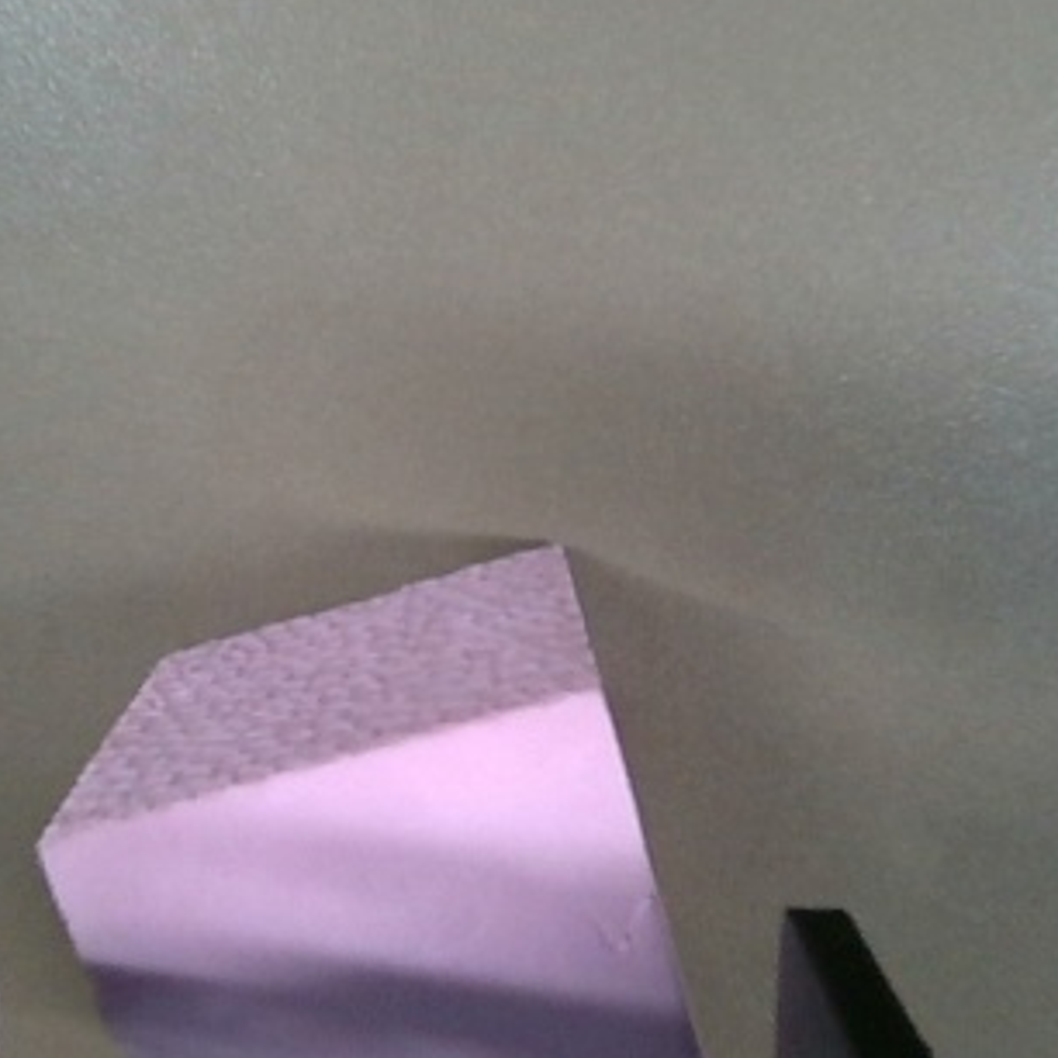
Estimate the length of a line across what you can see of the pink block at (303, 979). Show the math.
Physical size ~ 5.7 cm
Opposite edges: (116, 1032), (651, 881)
Apparent size = sqrt((651 - 116)**2 + (1032 - 881)**2) = 556 px
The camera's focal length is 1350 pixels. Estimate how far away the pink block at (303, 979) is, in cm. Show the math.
Distance from the camera = focal length * physical size / apparent size = 1350 * 5.7 / 556 = 13.8 cm
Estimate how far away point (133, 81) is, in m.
0.180
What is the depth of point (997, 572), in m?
0.189
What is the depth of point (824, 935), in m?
0.139
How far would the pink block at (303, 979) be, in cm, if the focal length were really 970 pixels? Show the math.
Distance from the camera = focal length * physical size / apparent size = 970 * 5.7 / 556 = 9.9 cm
